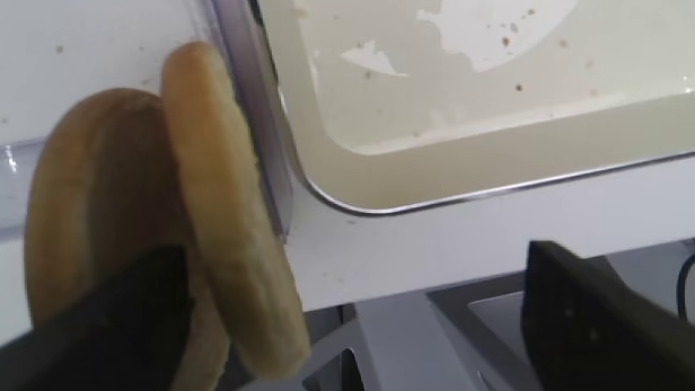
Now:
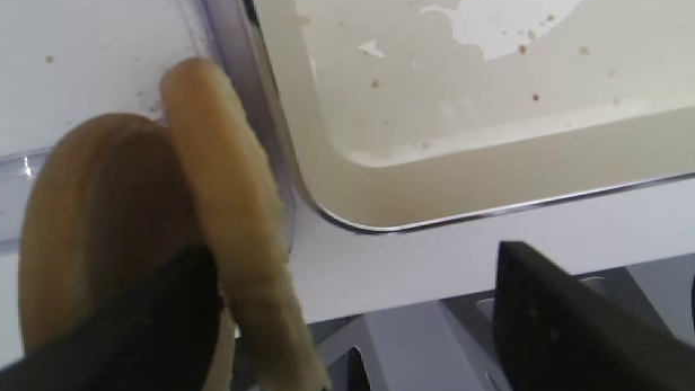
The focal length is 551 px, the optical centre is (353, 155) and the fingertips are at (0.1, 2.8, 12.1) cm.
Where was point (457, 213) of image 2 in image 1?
[445, 196]
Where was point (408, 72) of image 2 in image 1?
[398, 65]
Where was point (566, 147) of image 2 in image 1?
[547, 135]
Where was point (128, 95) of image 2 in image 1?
[133, 82]
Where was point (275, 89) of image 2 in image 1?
[274, 75]
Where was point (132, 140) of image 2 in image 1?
[143, 113]
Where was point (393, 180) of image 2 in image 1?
[386, 166]
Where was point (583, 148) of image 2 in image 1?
[563, 136]
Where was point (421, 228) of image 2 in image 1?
[412, 209]
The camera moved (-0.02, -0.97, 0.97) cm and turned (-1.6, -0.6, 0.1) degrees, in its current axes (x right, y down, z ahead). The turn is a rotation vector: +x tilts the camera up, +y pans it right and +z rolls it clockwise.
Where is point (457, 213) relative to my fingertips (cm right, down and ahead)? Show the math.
In image 1: (445, 196)
Lens distortion: small
With the camera's turn undone = (445, 196) rotated by (1.6, 0.6, -0.1) degrees = (451, 180)
Disparity in y = 180 - 213 = -33 px
Pixels from centre = 180 - 155 = 25 px
Depth = (focal length × move down - pixels from centre × move ahead) / disparity = (551 × (-0.97) - 25 × 0.97) / (-33) = (-534.47 - 24.25) / (-33) = -558.72 / (-33) = 16.9 cm
Right of the camera = (x - centre x) × depth / focal length = (457 - 353) × 16.9 / 551 = 3.2 cm
Down from the camera = (y - centre y) × depth / focal length = (213 - 155) × 16.9 / 551 = 1.8 cm
From the fingertips = (right, down, depth) - fingertips = (3.2, 1.8, 16.9) - (0.1, 2.8, 12.1) = (3.1, -1.0, 4.8) cm
Is that point where the fingertips would close? no
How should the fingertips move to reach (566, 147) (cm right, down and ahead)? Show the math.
In image 1: (547, 135)
Lens distortion: small
With the camera's turn undone = (547, 135) rotated by (1.6, 0.6, -0.1) degrees = (554, 119)
Disparity in y = 119 - 147 = -28 px
Pixels from centre = 119 - 155 = -36 px
Depth = (focal length × move down - pixels from centre × move ahead) / disparity = (551 × (-0.97) - (-36) × 0.97) / (-28) = (-534.47 - (-34.92)) / (-28) = -499.55 / (-28) = 17.8 cm
Right of the camera = (x - centre x) × depth / focal length = (566 - 353) × 17.8 / 551 = 6.9 cm
Down from the camera = (y - centre y) × depth / focal length = (147 - 155) × 17.8 / 551 = -0.3 cm
From the fingertips = (right, down, depth) - fingertips = (6.9, -0.3, 17.8) - (0.1, 2.8, 12.1) = (6.8, -3.1, 5.7) cm
Is that point where the fingertips would close? no
